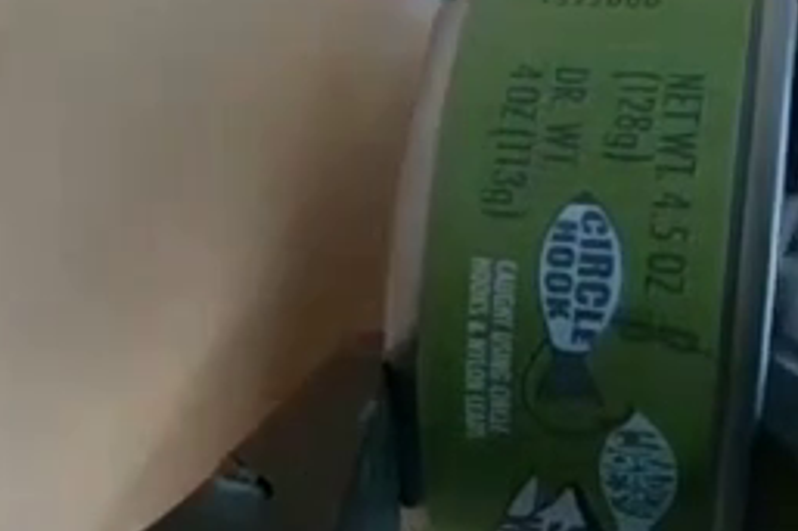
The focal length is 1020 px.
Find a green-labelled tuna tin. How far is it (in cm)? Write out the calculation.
Pixel: (591, 181)
Edge pixels: (394, 236), (771, 268)
Size in the image = sqrt((771 - 394)**2 + (268 - 236)**2) = 378 px
Physical size ~ 3.3 cm
Depth = focal length * physical size / size in the image = 1020 * 3.3 / 378 = 8.9 cm
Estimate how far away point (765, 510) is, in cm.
8.5
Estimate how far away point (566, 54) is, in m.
0.090
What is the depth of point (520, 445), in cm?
8.9
